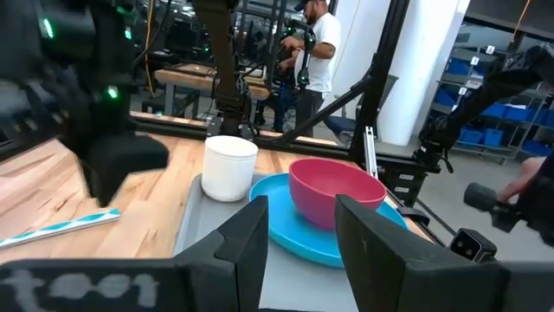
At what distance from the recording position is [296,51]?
2515 mm

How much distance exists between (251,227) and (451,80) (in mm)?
5170

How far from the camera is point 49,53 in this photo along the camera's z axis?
216 mm

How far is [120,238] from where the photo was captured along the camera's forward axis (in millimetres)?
336

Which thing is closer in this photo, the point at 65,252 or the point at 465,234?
the point at 65,252

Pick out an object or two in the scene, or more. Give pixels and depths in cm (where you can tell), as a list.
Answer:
- cup (228, 167): 43.1 cm
- straw (60, 227): 33.2 cm
- person (326, 51): 231.9 cm
- tray (208, 226)

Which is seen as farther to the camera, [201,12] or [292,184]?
[201,12]

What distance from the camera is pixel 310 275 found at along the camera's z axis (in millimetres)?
337

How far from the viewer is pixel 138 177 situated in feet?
1.599

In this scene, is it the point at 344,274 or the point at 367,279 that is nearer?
the point at 367,279

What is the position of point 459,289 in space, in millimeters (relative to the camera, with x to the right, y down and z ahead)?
(29, 21, 45)

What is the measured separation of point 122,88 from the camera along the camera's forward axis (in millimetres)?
267

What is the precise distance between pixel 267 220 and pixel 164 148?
21.5cm

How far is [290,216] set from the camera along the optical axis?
0.440 metres

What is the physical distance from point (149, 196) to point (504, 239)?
3.056m

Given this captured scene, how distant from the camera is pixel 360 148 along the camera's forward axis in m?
0.800

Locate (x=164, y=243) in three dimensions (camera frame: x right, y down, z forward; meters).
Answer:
(-0.141, 0.104, 0.342)

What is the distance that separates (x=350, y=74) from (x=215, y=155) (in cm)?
341.8
